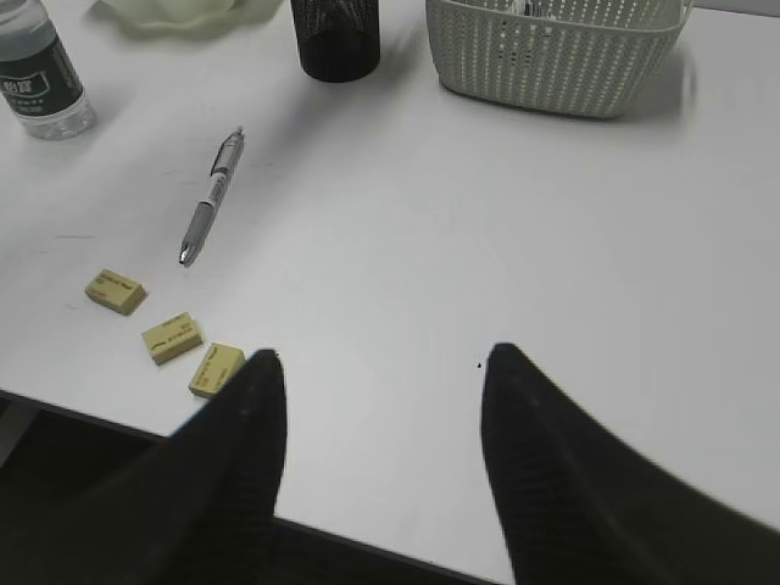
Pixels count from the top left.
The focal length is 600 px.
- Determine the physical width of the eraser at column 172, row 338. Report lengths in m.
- 0.022 m.
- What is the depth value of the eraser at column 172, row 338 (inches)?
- 14.4 in.
